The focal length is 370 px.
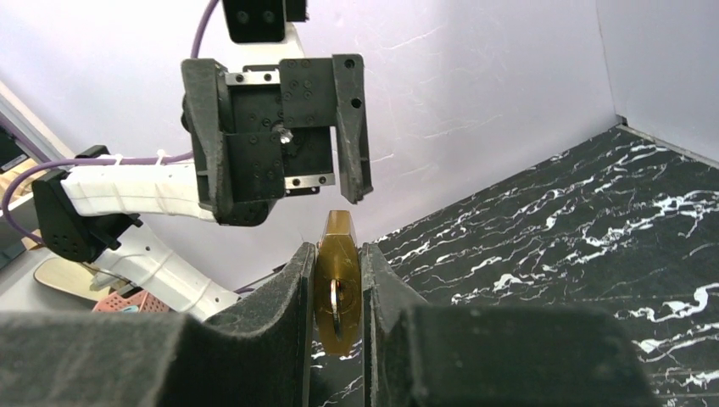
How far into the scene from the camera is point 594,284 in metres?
0.479

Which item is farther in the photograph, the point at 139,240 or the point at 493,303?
the point at 493,303

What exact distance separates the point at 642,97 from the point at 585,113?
0.344ft

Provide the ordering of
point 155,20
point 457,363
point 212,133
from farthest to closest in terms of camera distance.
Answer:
1. point 155,20
2. point 212,133
3. point 457,363

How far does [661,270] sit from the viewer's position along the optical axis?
0.452 metres

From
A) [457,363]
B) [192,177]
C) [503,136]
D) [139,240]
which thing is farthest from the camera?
[503,136]

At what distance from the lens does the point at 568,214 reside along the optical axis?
0.598 m

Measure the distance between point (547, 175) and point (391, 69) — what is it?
361mm

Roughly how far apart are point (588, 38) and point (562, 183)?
0.283 meters

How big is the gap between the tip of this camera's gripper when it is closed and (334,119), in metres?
0.150

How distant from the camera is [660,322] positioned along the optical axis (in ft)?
1.329

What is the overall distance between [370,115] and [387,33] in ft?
0.498

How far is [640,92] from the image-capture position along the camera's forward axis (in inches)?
25.96

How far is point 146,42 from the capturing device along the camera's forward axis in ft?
2.110

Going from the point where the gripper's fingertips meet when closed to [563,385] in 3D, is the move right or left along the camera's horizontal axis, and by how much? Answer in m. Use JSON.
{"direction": "right", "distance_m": 0.024}

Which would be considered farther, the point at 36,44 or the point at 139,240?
the point at 36,44

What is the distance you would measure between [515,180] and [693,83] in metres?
0.299

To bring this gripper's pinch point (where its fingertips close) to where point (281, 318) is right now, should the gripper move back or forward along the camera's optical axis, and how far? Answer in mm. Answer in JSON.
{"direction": "back", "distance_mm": 72}

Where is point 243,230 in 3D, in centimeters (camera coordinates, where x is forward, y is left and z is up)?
(83.8, 26.6, -5.2)

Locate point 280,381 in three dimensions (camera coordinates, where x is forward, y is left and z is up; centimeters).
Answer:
(7.9, 1.7, -3.7)

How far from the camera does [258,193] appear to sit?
0.270m

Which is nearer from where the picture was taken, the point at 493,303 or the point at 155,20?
the point at 493,303

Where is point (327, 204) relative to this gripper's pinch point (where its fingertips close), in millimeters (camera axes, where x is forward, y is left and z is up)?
(674, 65, 23)

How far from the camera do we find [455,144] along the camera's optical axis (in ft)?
2.528

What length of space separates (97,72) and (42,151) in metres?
0.197

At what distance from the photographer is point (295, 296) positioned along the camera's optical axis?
9.5 cm

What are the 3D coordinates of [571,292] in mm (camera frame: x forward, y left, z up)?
(485, -281, -114)
